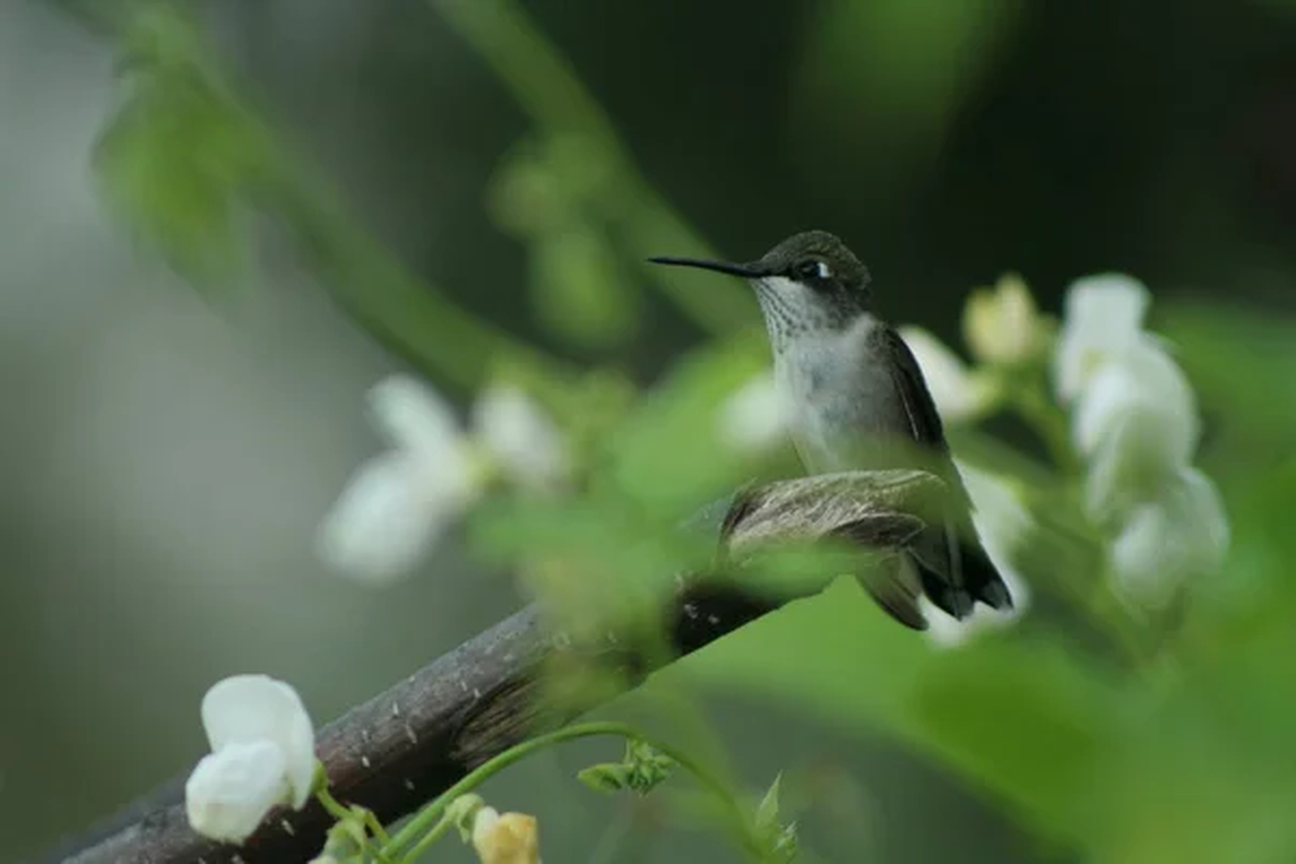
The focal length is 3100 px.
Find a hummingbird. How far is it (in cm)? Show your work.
Position in the image: (867, 413)
Edge pixels: (780, 245), (970, 612)
Size in pixels = sqrt((970 - 780)^2 + (612 - 245)^2) = 413 px
Physical size ≈ 6.5 cm
Distance from the camera = focal length * physical size / size in pixels = 3100 * 6.5 / 413 = 48.8 cm
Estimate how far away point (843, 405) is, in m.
0.493
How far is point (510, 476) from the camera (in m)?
0.592
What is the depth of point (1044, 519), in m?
0.441
